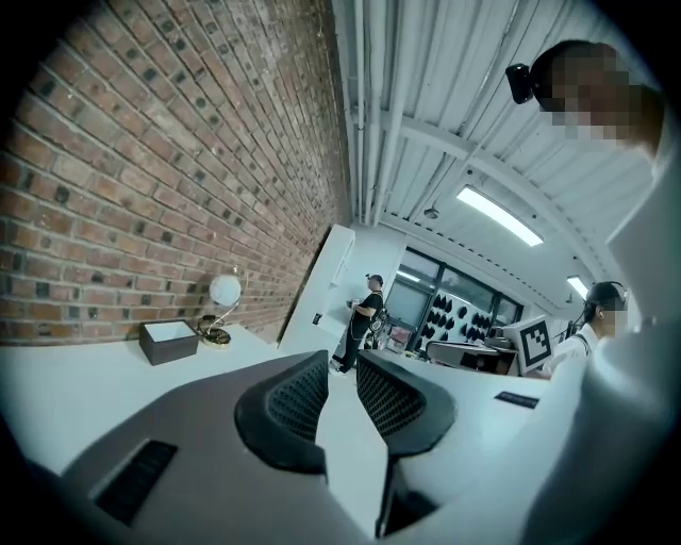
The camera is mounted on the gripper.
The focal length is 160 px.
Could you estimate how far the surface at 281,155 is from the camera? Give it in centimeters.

71.5

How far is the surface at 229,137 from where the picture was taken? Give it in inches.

16.5

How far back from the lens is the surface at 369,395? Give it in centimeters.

8.6

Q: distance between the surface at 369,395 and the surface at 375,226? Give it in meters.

3.011

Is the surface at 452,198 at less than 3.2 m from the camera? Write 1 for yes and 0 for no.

1

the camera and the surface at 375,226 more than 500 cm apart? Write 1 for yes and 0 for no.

0

